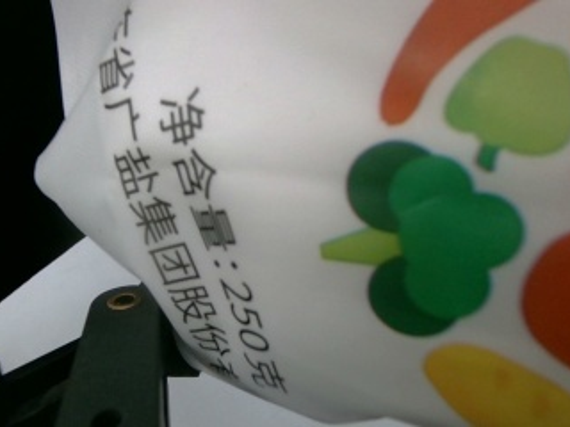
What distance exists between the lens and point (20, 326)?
0.975 ft

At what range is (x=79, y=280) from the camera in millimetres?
316

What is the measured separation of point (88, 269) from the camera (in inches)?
12.75

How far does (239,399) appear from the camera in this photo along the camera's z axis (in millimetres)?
187

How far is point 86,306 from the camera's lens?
28.5 centimetres

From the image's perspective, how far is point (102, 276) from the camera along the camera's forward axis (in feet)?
1.01

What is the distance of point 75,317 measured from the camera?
0.28 metres

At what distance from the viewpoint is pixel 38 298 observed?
31.7 centimetres

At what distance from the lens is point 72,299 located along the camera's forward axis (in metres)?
0.30
